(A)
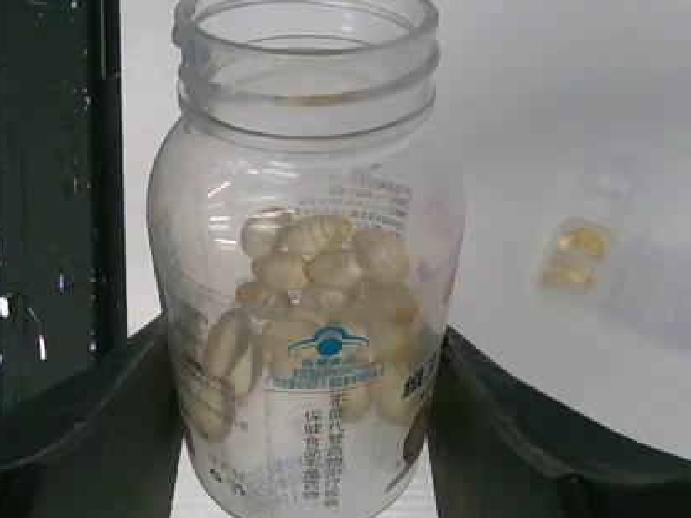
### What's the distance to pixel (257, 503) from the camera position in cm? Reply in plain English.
Pixel (257, 503) sits 11.6 centimeters from the camera.

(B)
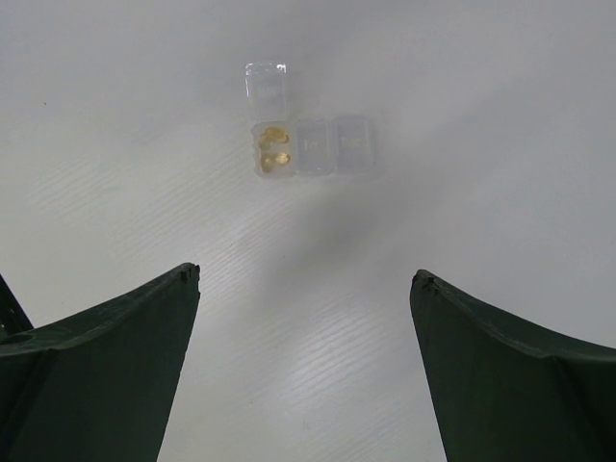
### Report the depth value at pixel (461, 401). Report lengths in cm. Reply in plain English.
Pixel (461, 401) has a depth from the camera of 9.7 centimeters.

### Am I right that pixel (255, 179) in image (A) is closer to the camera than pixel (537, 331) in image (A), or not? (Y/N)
Y

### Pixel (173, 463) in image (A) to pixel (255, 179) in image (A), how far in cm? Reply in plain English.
The direct distance between pixel (173, 463) in image (A) and pixel (255, 179) in image (A) works out to 7.0 centimeters.

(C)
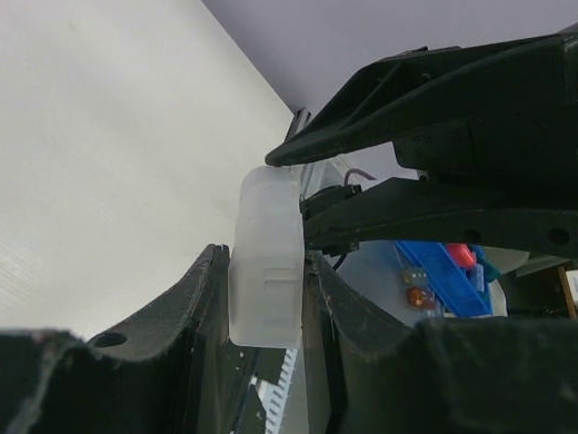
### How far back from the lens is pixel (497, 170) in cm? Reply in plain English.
Judging by eye, pixel (497, 170) is 19.3 centimeters from the camera.

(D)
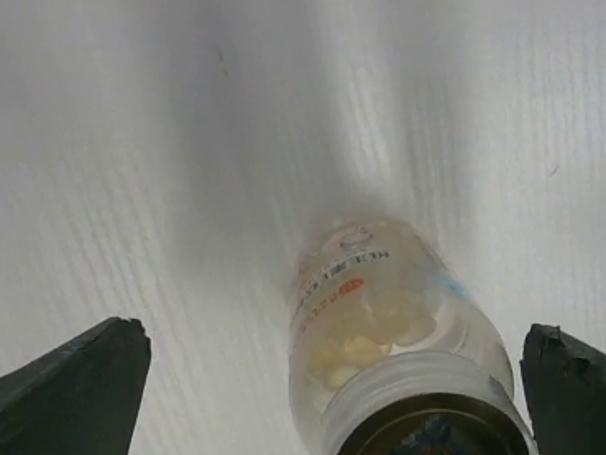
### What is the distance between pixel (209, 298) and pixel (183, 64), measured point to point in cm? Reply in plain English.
Measured in 3D, the distance from pixel (209, 298) to pixel (183, 64) is 6.9 centimeters.

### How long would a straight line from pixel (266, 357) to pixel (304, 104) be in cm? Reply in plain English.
The 3D distance between pixel (266, 357) and pixel (304, 104) comes to 7.9 centimeters.

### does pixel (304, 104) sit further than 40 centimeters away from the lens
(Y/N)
N

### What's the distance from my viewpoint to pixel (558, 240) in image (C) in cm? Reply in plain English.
In camera coordinates, pixel (558, 240) in image (C) has a depth of 17.2 centimeters.

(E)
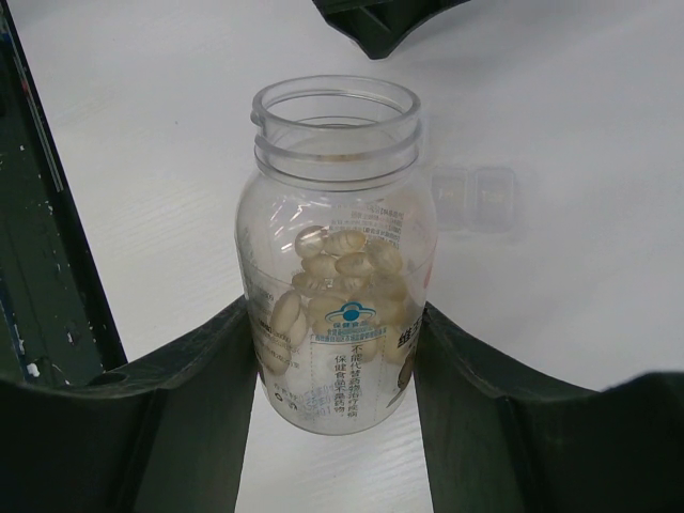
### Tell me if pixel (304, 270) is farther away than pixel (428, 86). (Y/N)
N

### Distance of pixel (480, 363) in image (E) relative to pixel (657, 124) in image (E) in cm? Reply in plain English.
The 3D distance between pixel (657, 124) in image (E) and pixel (480, 363) in image (E) comes to 28.8 centimeters.

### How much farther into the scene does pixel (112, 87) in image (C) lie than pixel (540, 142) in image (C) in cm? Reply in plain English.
From the camera, pixel (112, 87) in image (C) is more distant than pixel (540, 142) in image (C) by 32.3 centimeters.

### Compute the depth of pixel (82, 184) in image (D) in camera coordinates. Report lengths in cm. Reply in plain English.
The distance from the camera to pixel (82, 184) in image (D) is 19.0 centimeters.

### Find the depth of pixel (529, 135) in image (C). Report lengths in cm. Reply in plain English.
Seen from the camera, pixel (529, 135) in image (C) lies at a depth of 17.5 centimeters.

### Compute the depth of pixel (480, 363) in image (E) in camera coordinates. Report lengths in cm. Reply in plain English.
The camera sees pixel (480, 363) in image (E) at a depth of 8.6 centimeters.

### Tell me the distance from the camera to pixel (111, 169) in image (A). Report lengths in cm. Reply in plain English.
The depth of pixel (111, 169) in image (A) is 36.2 centimeters.

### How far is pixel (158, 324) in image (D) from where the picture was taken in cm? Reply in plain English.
The camera is separated from pixel (158, 324) in image (D) by 20.1 centimeters.

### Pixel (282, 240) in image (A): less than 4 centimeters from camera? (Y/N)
N

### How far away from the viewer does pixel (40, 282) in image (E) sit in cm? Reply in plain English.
From where the picture was taken, pixel (40, 282) in image (E) is about 32.2 centimeters away.

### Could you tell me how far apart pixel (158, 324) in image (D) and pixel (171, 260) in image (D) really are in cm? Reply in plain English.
As the crow flies, pixel (158, 324) in image (D) to pixel (171, 260) in image (D) is 2.1 centimeters.

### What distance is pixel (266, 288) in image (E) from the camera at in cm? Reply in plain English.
The depth of pixel (266, 288) in image (E) is 10.1 centimeters.

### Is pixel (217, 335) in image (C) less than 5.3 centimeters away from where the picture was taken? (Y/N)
N

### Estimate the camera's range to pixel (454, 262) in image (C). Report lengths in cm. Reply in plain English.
Measured from the camera, pixel (454, 262) in image (C) is 95.9 centimeters away.

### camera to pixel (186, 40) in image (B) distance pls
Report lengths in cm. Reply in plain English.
The depth at pixel (186, 40) in image (B) is 29.1 centimeters.

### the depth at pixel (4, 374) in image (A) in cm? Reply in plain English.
In camera coordinates, pixel (4, 374) in image (A) has a depth of 35.6 centimeters.

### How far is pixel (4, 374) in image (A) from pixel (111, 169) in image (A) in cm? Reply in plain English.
Measured point to point, pixel (4, 374) in image (A) and pixel (111, 169) in image (A) are 12.8 centimeters apart.

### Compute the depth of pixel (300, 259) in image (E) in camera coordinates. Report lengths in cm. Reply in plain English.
From where the picture was taken, pixel (300, 259) in image (E) is about 9.5 centimeters away.

